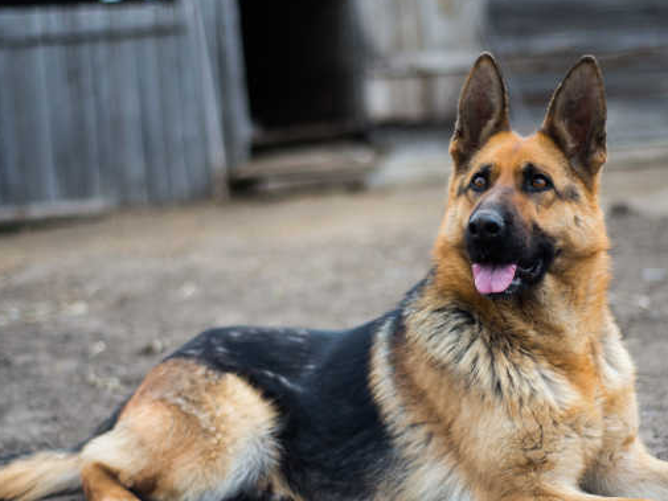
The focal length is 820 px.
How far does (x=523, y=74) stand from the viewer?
1123 cm

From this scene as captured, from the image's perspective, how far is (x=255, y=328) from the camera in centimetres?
377

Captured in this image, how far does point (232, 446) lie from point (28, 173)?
7.97 m

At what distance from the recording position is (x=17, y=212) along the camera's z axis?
10.4m

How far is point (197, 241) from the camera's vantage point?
29.1 ft

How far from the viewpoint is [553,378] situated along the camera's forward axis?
2.93m

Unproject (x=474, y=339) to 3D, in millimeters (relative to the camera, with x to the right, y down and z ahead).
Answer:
(530, 335, 3078)

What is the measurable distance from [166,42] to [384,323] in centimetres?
802

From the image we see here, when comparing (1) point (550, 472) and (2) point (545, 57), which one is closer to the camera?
(1) point (550, 472)

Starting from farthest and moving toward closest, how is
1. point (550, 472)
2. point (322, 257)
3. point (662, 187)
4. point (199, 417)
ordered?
point (662, 187) > point (322, 257) > point (199, 417) > point (550, 472)

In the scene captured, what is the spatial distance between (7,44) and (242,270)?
4.91 m

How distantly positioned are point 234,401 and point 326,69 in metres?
11.3

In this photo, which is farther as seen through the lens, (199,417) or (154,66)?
(154,66)

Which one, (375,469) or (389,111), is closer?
(375,469)

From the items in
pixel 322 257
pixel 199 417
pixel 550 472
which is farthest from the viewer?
pixel 322 257

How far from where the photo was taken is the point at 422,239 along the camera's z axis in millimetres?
8088

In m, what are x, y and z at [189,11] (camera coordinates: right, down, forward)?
(-1.79, -2.99, 10.54)

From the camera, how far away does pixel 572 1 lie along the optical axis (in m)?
11.4

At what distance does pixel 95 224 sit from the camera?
10.4 m

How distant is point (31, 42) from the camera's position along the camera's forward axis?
10.4 m

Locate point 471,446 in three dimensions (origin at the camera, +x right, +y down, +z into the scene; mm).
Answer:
(497, 707, 2932)

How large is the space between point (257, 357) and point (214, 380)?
0.21m

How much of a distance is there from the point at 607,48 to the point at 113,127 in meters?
6.79
